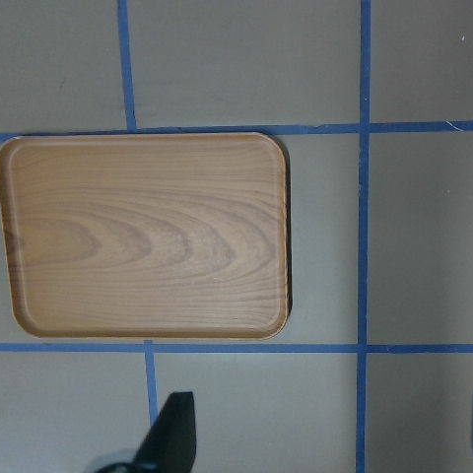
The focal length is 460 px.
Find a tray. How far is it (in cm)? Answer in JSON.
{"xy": [146, 237], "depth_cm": 50.1}
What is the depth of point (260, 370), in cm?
52.4
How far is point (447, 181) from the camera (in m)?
0.477
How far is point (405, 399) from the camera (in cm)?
52.2
